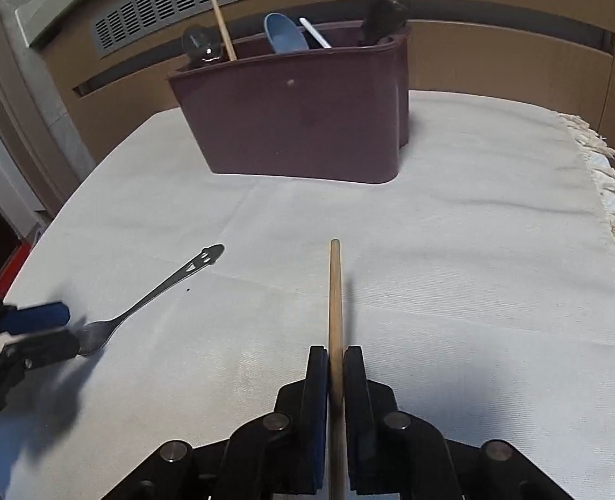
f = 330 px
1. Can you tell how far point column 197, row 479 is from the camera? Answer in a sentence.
The z-distance from the camera to point column 197, row 479 is 6.1 centimeters.
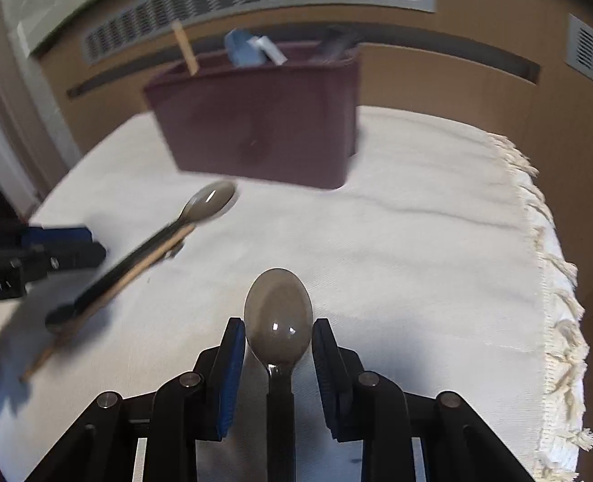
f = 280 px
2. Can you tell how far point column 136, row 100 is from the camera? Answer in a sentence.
The z-distance from the camera to point column 136, row 100 is 41.1 centimeters.
